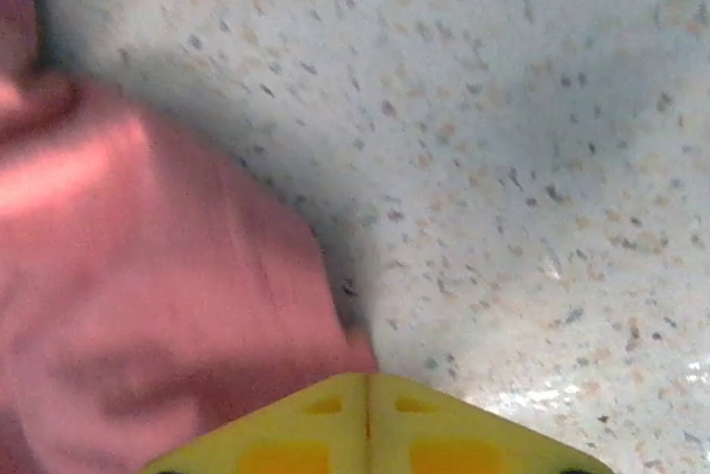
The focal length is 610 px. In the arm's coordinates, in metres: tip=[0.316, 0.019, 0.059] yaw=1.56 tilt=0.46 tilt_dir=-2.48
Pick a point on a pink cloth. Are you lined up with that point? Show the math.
Pink cloth: at (86, 293)
Where the gripper would land: (432, 307)
Error right in the picture ≈ -0.092 m
Error up in the picture ≈ -0.003 m
Picture right, in the arm's axes = (cos(yaw), sin(yaw)) = (cos(1.56), sin(1.56)) = (0.011, 1.000)
Picture up, in the arm's axes = (-sin(yaw), cos(yaw)) = (-1.000, 0.011)
Move = error right * picture right + error up * picture up = -0.092 * (0.011, 1.000) + (-0.003) * (-1.000, 0.011) = (0.002, -0.092) m
Target = tip + move = (0.316, 0.019) + (0.002, -0.092) = (0.318, -0.073) m
Distance to move = sqrt(0.002^2 + (-0.092)^2) = 0.092 m
Lined up (within 0.02 m)? 0.092 >= 0.02, so no
